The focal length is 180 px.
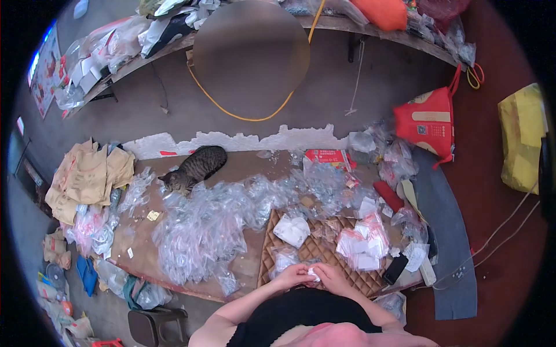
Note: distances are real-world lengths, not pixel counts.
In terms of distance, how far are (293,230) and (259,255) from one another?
186 millimetres

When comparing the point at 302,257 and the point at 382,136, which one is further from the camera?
the point at 382,136

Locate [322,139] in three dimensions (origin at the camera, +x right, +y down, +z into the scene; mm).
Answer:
(247, -229, 1024)

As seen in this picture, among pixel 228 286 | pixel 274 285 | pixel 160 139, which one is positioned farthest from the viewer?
pixel 160 139

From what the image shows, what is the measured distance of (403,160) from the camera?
78.6 centimetres

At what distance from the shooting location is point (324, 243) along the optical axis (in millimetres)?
738

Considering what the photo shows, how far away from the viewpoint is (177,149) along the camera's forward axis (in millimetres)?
1121

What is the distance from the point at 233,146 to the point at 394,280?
1155 mm

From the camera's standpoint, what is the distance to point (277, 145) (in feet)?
3.576

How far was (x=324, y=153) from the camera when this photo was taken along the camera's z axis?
1066mm

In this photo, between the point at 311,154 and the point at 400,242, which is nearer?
the point at 400,242

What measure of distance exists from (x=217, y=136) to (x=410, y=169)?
3.752 ft

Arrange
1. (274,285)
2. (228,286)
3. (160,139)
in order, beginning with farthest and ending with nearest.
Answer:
1. (160,139)
2. (228,286)
3. (274,285)

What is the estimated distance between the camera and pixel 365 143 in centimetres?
88.5

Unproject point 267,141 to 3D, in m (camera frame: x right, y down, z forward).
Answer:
(-0.086, -0.218, 1.071)

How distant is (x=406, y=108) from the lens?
23.95 inches

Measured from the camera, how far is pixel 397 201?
79.2 centimetres

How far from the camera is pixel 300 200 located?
0.881m

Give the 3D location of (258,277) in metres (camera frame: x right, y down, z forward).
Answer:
(-0.094, 0.408, 0.646)

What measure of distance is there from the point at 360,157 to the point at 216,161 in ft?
2.750

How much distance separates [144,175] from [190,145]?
18.69 inches

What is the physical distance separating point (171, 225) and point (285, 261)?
616mm

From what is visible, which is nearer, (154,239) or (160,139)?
(154,239)
